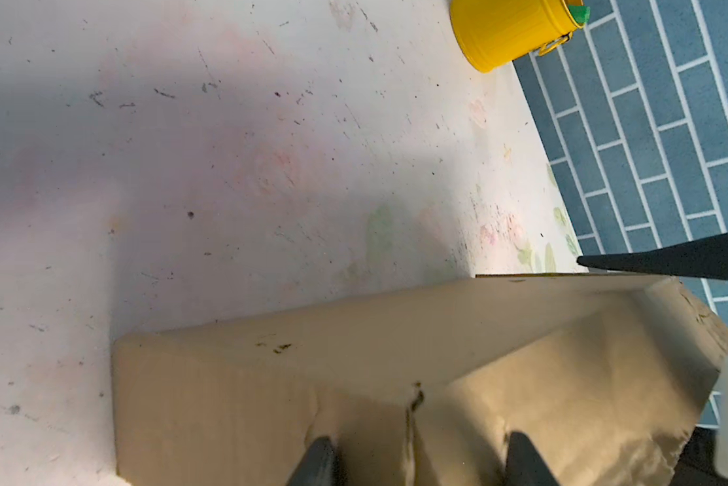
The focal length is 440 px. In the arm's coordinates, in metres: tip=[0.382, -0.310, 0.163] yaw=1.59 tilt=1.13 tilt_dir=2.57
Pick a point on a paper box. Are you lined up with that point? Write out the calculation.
Paper box: at (583, 361)
Where the gripper would land, going straight down: (411, 454)
Error right in the picture ≈ 0.062 m
Error up in the picture ≈ 0.019 m
Picture right, in the arm's axes = (cos(yaw), sin(yaw)) = (cos(1.59), sin(1.59)) = (-0.019, 1.000)
Picture up, in the arm's axes = (-sin(yaw), cos(yaw)) = (-1.000, -0.019)
Move = error right × picture right + error up × picture up = 0.062 × (-0.019, 1.000) + 0.019 × (-1.000, -0.019) = (-0.020, 0.062) m
New position = tip + move = (0.382, -0.310) + (-0.020, 0.062) = (0.362, -0.248) m
Length of the move = √((-0.020)² + 0.062²) = 0.065 m
Lined up (within 0.02 m)? 0.065 ≥ 0.02, so no
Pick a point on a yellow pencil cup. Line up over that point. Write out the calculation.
Yellow pencil cup: at (509, 14)
Where the gripper would land, going straight down: (411, 454)
Error right in the picture ≈ 0.261 m
Error up in the picture ≈ 0.354 m
Picture right, in the arm's axes = (cos(yaw), sin(yaw)) = (cos(1.59), sin(1.59)) = (-0.019, 1.000)
Picture up, in the arm's axes = (-sin(yaw), cos(yaw)) = (-1.000, -0.019)
Move = error right × picture right + error up × picture up = 0.261 × (-0.019, 1.000) + 0.354 × (-1.000, -0.019) = (-0.359, 0.254) m
New position = tip + move = (0.382, -0.310) + (-0.359, 0.254) = (0.023, -0.056) m
Length of the move = √((-0.359)² + 0.254²) = 0.440 m
Lined up to begin with (within 0.02 m)? 0.440 ≥ 0.02, so no
